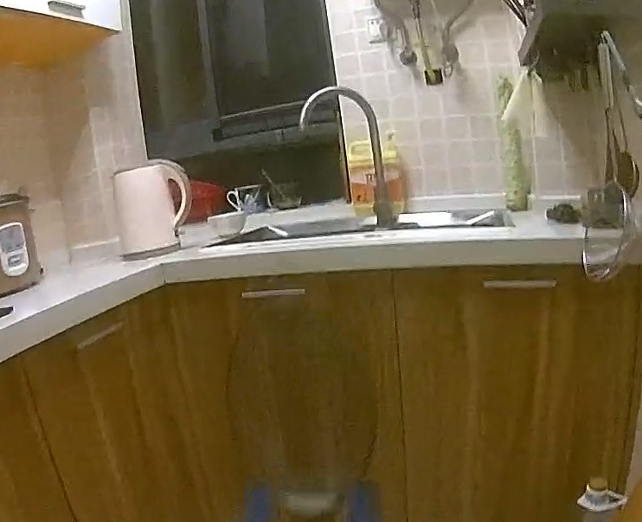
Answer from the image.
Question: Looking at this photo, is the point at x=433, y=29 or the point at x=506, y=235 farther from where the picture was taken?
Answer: the point at x=433, y=29

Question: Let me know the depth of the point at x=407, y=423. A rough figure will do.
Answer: 4 ft

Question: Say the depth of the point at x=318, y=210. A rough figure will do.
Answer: 5 ft

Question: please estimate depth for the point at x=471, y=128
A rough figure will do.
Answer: 5 ft

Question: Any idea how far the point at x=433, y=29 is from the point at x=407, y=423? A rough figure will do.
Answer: 4 ft

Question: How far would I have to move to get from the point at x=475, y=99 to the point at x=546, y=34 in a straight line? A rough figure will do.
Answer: 2 ft

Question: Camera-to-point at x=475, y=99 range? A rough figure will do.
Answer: 5 ft

